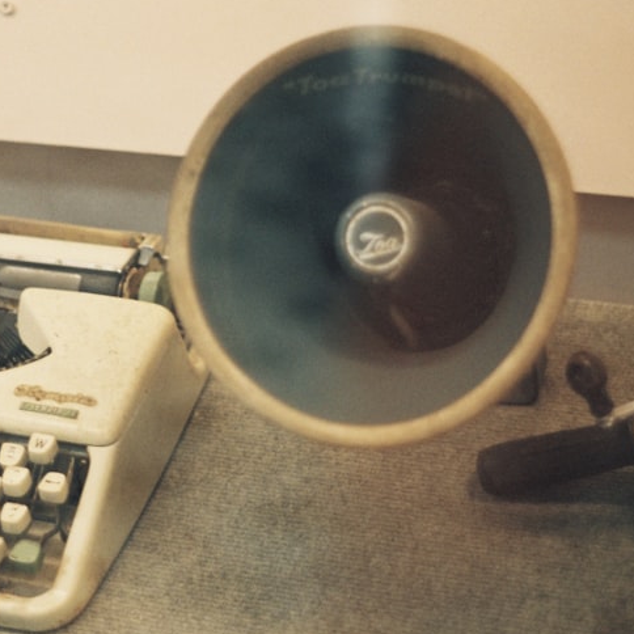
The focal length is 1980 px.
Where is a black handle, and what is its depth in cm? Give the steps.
Location: (554, 459)
Endpoints: (477, 474), (633, 443)
Size in the image = √((633 − 477)² + (474 − 443)²) = 159 px
Physical size ≈ 9.6 cm
Distance from the camera = focal length × physical size / size in the image = 1980 × 9.6 / 159 = 119.5 cm
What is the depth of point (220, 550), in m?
1.215
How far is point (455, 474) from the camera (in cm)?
124.4
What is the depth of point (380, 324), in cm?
114.1
